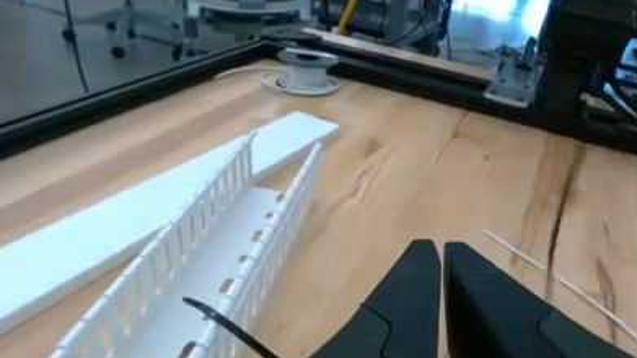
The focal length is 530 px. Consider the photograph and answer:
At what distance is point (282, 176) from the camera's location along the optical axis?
1.404ft

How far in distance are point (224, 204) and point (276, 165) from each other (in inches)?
3.27

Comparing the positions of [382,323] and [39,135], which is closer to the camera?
[382,323]

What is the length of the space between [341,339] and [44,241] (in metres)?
0.305

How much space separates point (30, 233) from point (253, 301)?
16.0 centimetres

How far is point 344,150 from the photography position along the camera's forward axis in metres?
0.476

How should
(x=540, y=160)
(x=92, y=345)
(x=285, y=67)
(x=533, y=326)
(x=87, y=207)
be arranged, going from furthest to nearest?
(x=285, y=67), (x=540, y=160), (x=87, y=207), (x=92, y=345), (x=533, y=326)

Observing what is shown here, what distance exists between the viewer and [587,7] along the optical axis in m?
0.497

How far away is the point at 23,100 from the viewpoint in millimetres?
2383

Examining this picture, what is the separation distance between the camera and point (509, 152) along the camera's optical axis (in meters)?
0.500

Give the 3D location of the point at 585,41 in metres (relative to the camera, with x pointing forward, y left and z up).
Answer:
(0.506, -0.274, 0.142)

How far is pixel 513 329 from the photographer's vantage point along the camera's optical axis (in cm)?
6.5

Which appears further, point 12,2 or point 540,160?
point 12,2

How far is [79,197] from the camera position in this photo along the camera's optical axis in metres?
0.382

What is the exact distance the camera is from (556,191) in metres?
0.438

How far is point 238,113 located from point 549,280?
32.9 cm

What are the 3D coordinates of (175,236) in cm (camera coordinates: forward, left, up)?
(29.7, 7.5, -3.1)

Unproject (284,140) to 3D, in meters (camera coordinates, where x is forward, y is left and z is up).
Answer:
(0.469, 0.028, 0.033)

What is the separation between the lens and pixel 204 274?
12.62 inches

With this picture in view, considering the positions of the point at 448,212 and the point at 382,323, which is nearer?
the point at 382,323

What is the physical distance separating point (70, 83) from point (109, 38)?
61.8cm

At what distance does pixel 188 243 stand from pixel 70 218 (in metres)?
0.083

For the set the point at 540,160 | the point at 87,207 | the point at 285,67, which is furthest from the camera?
the point at 285,67
